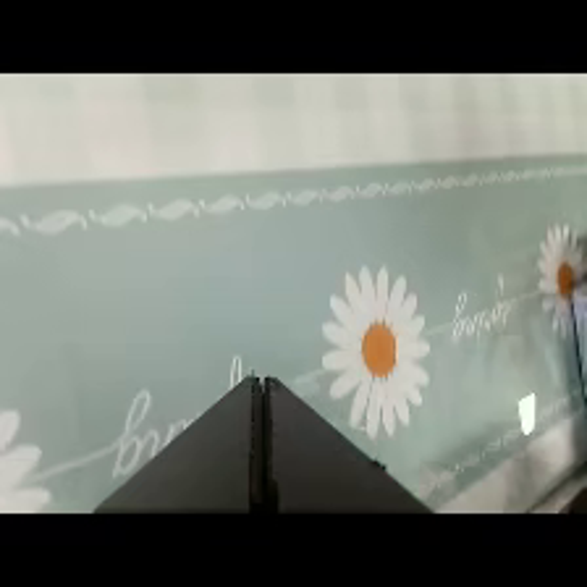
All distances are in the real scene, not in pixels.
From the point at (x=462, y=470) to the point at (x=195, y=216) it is 31cm.
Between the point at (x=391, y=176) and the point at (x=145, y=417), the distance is 26cm.
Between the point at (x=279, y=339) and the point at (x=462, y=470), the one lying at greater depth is the point at (x=462, y=470).
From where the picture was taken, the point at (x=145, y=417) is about 33cm away.
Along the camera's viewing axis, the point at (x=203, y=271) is 36cm out.
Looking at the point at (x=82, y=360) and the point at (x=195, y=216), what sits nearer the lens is the point at (x=82, y=360).
